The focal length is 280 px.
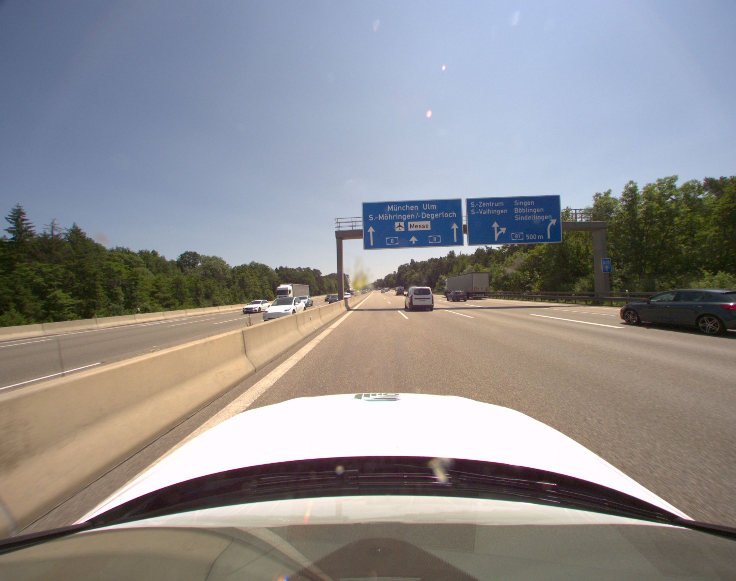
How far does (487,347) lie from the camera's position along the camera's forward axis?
704 centimetres

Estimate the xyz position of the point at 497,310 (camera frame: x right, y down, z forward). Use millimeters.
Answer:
(8458, 1472, 18657)

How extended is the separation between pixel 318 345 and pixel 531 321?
975cm

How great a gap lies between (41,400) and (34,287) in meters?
63.0

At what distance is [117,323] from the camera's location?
24634 millimetres

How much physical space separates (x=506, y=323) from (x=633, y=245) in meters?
27.3

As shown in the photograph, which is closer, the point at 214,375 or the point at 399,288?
the point at 214,375

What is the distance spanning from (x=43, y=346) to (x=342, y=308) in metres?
15.1

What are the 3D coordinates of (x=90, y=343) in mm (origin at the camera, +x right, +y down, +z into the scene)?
(-13294, 2553, 12964)

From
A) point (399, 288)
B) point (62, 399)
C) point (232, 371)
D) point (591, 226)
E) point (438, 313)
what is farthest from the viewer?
point (399, 288)

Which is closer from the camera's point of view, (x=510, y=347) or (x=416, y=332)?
(x=510, y=347)

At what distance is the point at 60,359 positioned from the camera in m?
9.28

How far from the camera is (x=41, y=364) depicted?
8.47 m

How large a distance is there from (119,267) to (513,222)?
7082 centimetres

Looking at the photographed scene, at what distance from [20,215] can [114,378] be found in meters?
75.1

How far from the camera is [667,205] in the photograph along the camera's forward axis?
26.8m

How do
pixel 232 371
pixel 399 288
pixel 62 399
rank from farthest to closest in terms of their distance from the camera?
pixel 399 288 > pixel 232 371 > pixel 62 399

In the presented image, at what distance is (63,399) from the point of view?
2.23m

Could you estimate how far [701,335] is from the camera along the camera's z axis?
8298mm

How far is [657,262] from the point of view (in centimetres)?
2838

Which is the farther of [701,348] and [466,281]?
[466,281]

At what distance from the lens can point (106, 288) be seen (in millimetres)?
56753

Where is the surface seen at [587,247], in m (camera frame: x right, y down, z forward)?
(29.78, -5.65, 38.27)
